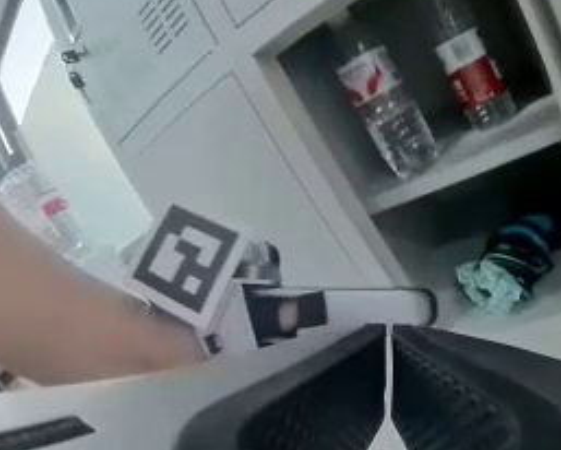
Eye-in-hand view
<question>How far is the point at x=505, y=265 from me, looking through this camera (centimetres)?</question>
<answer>35.6cm</answer>
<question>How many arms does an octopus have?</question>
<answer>Eight arms</answer>
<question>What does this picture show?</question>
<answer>A gripper's view of a pale locker with clear bottles on a shelf, a dark and light green bundle below them, and an arm beside a black-and-white square marker.</answer>
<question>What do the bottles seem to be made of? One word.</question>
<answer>Plastic</answer>
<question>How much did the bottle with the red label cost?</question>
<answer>The photo can't show what the bottle cost.</answer>
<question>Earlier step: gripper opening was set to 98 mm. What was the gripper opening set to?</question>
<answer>98 mm</answer>
